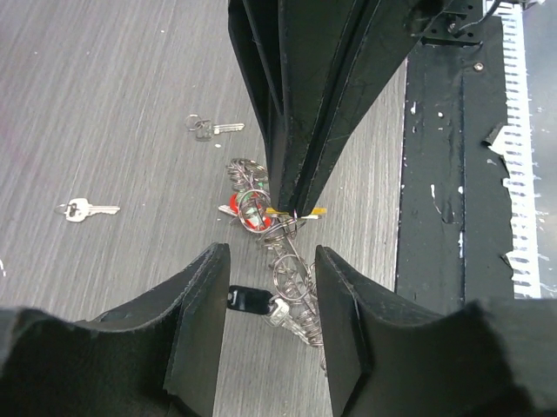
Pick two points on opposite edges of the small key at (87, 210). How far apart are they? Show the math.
Real size: about 5.5 cm
Endpoints: (65, 210), (118, 210)
Apparent size = 118 - 65 = 53 px
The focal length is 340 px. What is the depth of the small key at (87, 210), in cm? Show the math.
Depth = focal length * real size / apparent size = 340 * 5.5 / 53 = 35.3 cm
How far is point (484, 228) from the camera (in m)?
0.319
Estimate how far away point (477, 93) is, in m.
0.364
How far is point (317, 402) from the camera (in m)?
0.281
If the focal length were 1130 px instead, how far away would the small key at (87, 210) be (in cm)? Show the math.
Depth = focal length * real size / apparent size = 1130 * 5.5 / 53 = 117.3 cm
